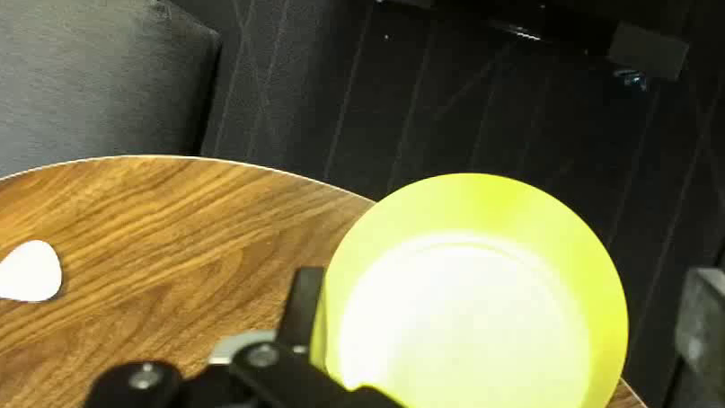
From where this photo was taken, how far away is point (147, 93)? The distance from the camera to point (147, 93) is 1.223 m.
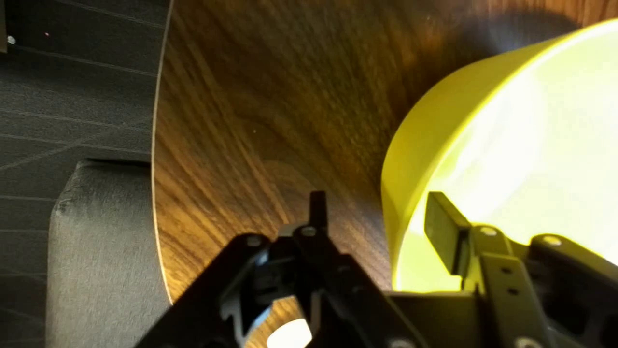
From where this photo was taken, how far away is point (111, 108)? The distance from the camera to point (111, 108) is 1.102 m.
